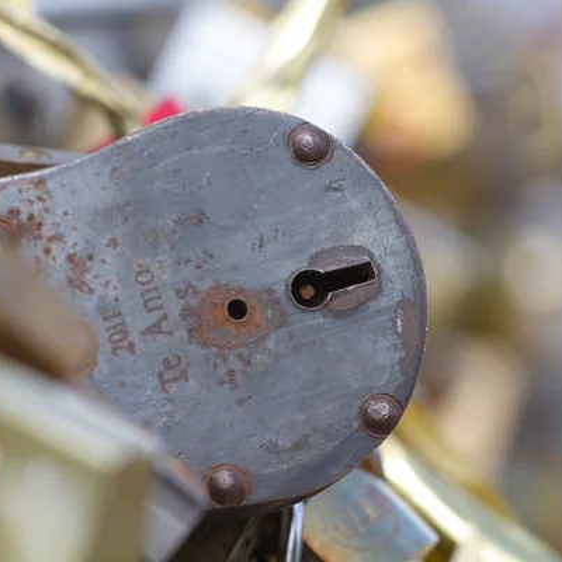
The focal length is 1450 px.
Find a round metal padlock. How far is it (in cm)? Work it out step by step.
Position in the image: (232, 294)
Edges: (85, 159), (388, 433)
Apparent size = sqrt((388 - 85)**2 + (433 - 159)**2) = 409 px
Physical size ~ 6.7 cm
Depth = focal length * physical size / apparent size = 1450 * 6.7 / 409 = 23.8 cm
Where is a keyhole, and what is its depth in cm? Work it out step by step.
Position in the image: (329, 283)
Edges: (292, 294), (374, 270)
Apparent size = sqrt((374 - 292)**2 + (294 - 270)**2) = 85 px
Physical size ~ 1.4 cm
Depth = focal length * physical size / apparent size = 1450 * 1.4 / 85 = 23.9 cm
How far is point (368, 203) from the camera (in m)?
0.240
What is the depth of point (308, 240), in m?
0.240
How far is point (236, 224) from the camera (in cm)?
23.9
